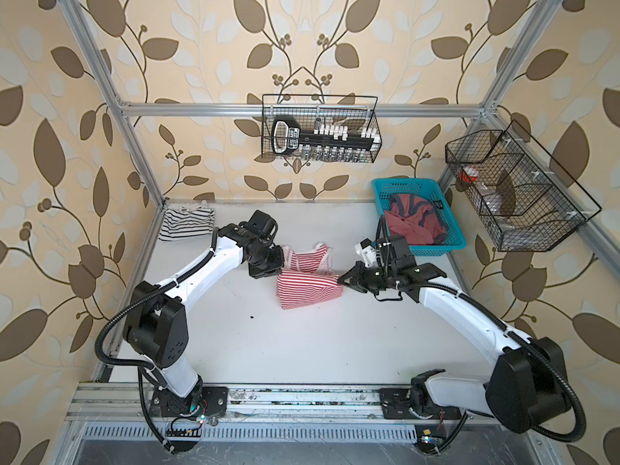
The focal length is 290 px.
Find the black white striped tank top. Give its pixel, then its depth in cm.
(181, 222), 112.2 cm
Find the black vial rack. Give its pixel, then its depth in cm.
(328, 142), 84.9 cm
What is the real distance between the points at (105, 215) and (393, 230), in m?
0.976
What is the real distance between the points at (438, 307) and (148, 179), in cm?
108.1
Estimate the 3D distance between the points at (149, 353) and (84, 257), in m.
0.475
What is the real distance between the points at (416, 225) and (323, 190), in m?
0.393
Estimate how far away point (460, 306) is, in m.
0.514
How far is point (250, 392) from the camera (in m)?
0.780
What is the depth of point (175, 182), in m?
1.200
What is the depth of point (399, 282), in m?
0.619
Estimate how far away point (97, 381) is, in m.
0.835
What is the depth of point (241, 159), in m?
1.097
